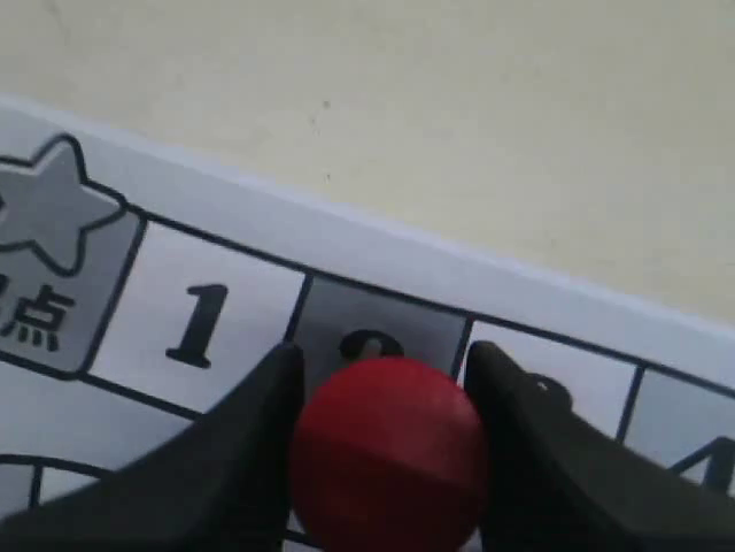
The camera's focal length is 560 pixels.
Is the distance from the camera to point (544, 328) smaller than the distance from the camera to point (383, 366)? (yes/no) No.
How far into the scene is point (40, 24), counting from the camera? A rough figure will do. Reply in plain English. Point (40, 24) lies at roughly 16 cm from the camera.
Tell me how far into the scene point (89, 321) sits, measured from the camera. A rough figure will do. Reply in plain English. Judging by eye, point (89, 321) is 15 cm from the camera.
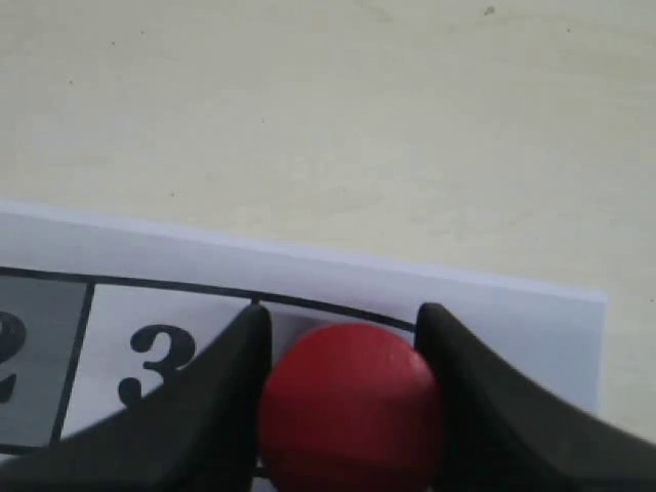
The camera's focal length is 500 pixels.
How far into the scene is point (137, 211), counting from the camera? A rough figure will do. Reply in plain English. Point (137, 211) lies at roughly 14 cm from the camera.
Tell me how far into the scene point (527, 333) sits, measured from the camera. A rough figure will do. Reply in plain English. Judging by eye, point (527, 333) is 14 cm from the camera.
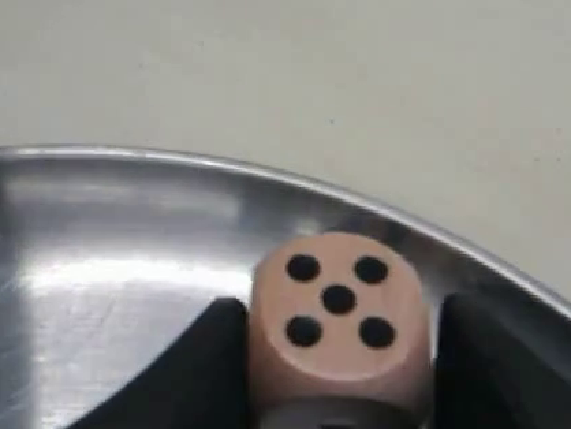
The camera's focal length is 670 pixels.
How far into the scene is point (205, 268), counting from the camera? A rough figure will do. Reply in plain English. Point (205, 268) lies at roughly 14 cm from the camera.
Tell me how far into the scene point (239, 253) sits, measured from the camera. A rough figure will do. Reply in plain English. Judging by eye, point (239, 253) is 14 cm from the camera.
